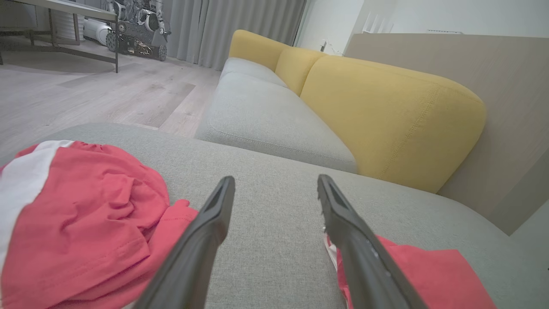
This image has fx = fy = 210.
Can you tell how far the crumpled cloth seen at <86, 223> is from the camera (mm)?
165 mm
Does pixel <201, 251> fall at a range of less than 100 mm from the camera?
yes
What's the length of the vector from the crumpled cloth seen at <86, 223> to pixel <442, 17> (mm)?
1835 mm
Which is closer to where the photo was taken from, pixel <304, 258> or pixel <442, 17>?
pixel <304, 258>
